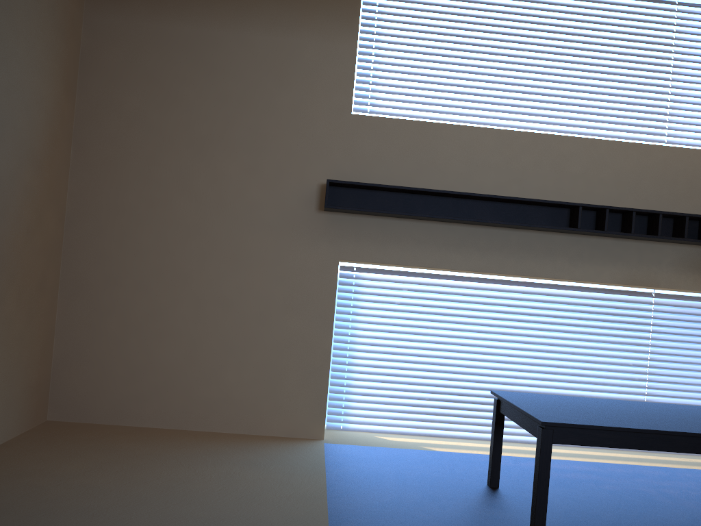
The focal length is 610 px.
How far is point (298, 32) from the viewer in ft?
15.4

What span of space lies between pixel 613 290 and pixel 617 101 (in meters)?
1.62

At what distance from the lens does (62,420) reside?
4.58 metres

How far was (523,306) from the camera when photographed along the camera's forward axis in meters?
5.14

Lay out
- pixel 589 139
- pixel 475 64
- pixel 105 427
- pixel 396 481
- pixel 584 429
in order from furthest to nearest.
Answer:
pixel 475 64 → pixel 589 139 → pixel 105 427 → pixel 396 481 → pixel 584 429

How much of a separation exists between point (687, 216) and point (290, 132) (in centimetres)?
312

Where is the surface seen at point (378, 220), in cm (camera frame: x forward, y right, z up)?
(473, 22, 46)

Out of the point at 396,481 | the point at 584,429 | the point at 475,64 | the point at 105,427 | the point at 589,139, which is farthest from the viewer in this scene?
the point at 475,64

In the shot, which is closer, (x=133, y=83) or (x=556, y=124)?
(x=133, y=83)

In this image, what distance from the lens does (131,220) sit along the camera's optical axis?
182 inches

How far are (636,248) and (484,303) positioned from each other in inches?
50.2

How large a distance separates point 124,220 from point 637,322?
4.29 metres

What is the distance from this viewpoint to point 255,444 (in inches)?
173

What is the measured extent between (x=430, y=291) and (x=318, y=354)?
111 centimetres

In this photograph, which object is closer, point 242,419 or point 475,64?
point 242,419

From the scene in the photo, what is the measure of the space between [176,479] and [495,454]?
1.96m

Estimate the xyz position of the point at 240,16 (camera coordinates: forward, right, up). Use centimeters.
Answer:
(467, -85, 202)

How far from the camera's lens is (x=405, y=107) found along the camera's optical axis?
510 centimetres

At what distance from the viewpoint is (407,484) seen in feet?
12.4

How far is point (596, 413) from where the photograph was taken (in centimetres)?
344

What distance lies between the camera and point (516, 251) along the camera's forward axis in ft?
15.7

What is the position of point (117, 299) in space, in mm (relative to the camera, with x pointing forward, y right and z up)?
(4607, -1770, -157)
